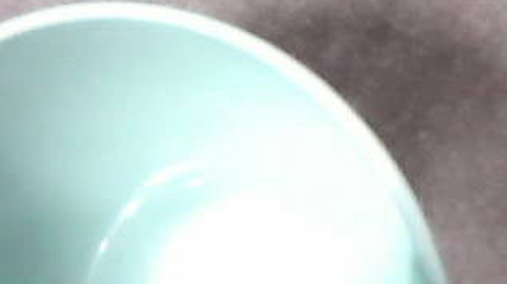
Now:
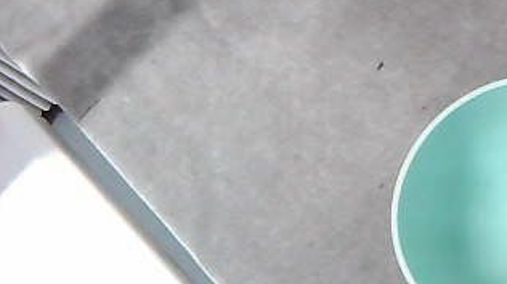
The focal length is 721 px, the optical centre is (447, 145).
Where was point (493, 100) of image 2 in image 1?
[2, 69]
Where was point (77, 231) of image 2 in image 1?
out of view
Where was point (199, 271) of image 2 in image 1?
out of view
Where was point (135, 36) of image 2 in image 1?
out of view
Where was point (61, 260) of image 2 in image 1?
out of view
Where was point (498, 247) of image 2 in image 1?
out of view
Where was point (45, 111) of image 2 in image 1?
out of view
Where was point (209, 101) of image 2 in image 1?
out of view
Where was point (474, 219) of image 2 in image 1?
out of view
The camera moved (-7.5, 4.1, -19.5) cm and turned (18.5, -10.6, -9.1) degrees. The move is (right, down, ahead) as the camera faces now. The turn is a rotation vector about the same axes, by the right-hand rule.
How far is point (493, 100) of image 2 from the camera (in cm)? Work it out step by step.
Same point in image 1: (2, 69)
Lens distortion: small
Without the rotation = (2, 69) rotated by (-18.5, 10.6, 9.1) degrees = (166, 246)
Shift in x = 166 - 493 = -327 px
Pixels from centre = 166 - 447 = -281 px
Depth = (focal length * move right - pixels from centre * move ahead) / shift = (721 * (-7.5) - (-281) * (-19.5)) / (-327) = (-5407.5 - 5479.5) / (-327) = -10887 / (-327) = 33.3 cm
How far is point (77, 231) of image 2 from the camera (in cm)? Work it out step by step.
Same point in image 1: out of view, so can't triangulate
Estimated depth ~ 44.8 cm
